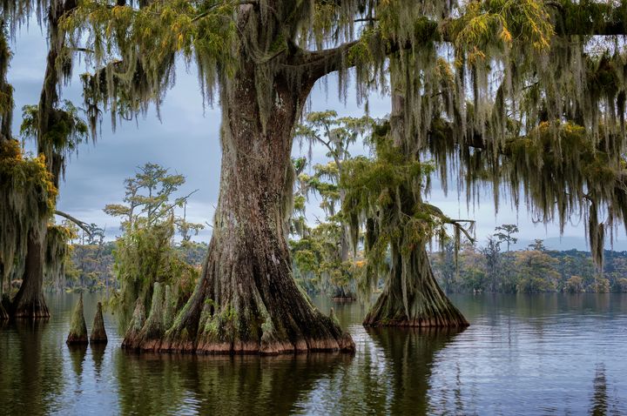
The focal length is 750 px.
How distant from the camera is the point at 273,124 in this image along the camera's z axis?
18234 mm

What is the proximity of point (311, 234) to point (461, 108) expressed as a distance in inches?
1485

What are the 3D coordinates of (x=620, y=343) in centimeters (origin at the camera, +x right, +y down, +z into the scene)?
(862, 380, 2094)

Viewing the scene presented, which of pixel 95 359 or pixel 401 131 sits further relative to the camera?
pixel 401 131

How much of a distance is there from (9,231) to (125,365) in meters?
13.4

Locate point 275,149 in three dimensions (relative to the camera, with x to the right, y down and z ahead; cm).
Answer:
(-93, -144, 1831)

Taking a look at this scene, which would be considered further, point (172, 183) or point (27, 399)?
point (172, 183)

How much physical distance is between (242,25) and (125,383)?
8983 mm

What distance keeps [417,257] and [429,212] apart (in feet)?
5.59

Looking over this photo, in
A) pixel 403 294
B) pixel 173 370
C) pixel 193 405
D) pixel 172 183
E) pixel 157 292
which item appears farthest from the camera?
pixel 172 183

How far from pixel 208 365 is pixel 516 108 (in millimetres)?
16003

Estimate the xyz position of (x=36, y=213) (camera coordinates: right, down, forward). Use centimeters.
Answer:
(-985, 20, 2645)

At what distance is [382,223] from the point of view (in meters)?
26.1

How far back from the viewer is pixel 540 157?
22953 mm

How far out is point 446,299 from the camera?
88.4 feet

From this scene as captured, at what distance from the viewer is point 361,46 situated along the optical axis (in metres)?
17.0

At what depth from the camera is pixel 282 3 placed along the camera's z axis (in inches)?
697

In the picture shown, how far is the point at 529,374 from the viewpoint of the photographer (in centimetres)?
1417

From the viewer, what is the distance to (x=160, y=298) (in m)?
16.9

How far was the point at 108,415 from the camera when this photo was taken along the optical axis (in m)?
10.0

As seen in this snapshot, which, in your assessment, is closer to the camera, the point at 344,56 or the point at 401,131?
the point at 344,56

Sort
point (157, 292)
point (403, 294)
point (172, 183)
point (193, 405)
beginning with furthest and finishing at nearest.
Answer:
point (172, 183) → point (403, 294) → point (157, 292) → point (193, 405)

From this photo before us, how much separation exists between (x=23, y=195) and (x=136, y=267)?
821cm
